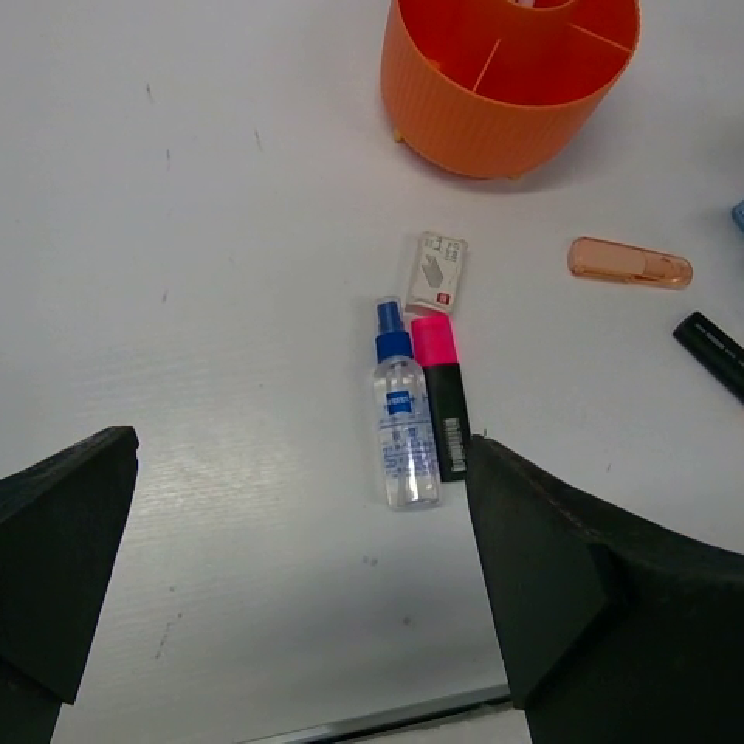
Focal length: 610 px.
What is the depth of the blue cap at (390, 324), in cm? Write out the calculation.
Real size ≈ 3.7 cm
Edge pixels: (386, 300), (395, 355)
Size in the image = √((395 - 386)² + (355 - 300)²) = 56 px
Distance from the camera = focal length · real size / size in the image = 610 · 3.7 / 56 = 40.3 cm
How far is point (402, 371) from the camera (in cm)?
37.1
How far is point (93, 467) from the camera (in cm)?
12.3
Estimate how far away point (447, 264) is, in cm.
39.8
